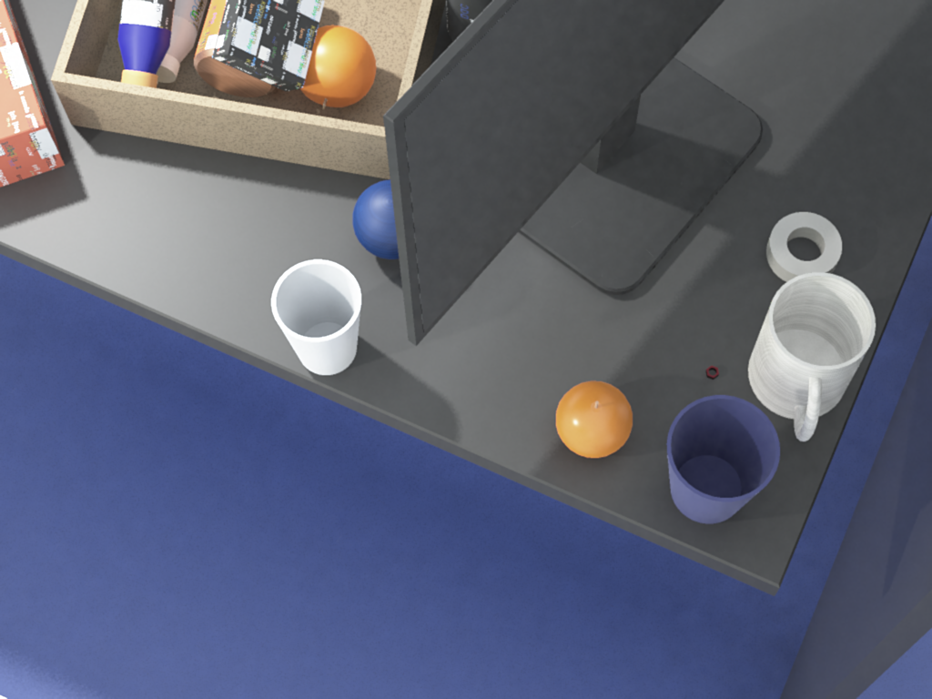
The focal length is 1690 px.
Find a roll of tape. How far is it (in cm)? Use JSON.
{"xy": [807, 229], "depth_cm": 143.2}
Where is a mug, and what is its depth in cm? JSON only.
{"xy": [815, 336], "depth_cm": 140.6}
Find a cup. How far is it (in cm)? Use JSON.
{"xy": [319, 313], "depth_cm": 140.2}
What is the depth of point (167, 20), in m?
1.447
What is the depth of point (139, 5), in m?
1.434
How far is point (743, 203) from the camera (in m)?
1.459
